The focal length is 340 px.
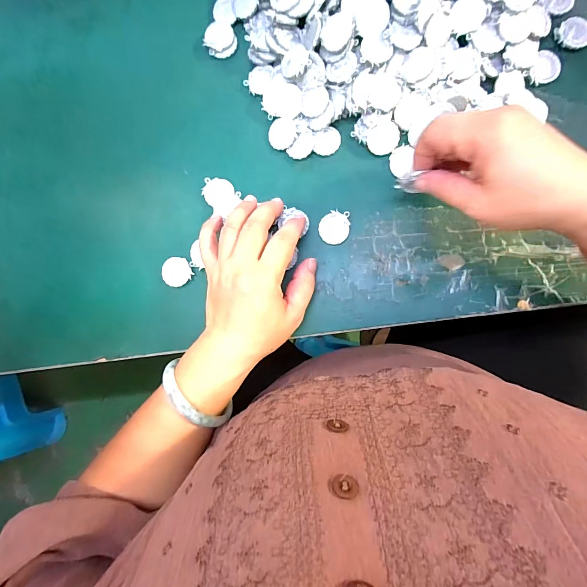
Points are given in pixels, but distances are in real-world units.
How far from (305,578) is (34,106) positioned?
18.68 inches

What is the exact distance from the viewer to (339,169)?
0.313m

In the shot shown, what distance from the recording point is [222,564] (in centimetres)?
14.5

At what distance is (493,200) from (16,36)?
1.671 ft

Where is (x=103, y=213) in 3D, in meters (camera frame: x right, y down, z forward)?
(-0.188, -0.079, 0.337)

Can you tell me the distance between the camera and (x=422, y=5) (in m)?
0.272

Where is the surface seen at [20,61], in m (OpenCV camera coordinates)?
(-0.297, -0.252, 0.370)

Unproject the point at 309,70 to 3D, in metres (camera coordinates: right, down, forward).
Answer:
(0.014, -0.196, 0.299)

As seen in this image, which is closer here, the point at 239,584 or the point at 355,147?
the point at 239,584

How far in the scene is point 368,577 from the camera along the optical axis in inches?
5.54

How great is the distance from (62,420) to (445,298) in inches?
48.31

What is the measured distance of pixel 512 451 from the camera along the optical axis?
0.553 ft

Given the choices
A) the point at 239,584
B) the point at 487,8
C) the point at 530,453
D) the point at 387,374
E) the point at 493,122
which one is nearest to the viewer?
the point at 239,584

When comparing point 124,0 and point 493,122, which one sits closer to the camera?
point 493,122

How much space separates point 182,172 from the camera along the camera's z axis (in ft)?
1.085

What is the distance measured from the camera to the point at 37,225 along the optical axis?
33.8cm

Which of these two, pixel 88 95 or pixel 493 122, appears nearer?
pixel 493 122

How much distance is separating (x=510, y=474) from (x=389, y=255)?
0.185 meters

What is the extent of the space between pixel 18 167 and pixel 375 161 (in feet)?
1.168

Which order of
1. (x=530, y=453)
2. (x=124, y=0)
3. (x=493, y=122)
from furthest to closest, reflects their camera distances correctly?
(x=124, y=0) > (x=493, y=122) > (x=530, y=453)

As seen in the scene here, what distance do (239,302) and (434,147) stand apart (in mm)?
175

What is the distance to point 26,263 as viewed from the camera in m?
0.339

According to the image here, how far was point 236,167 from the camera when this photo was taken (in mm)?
325
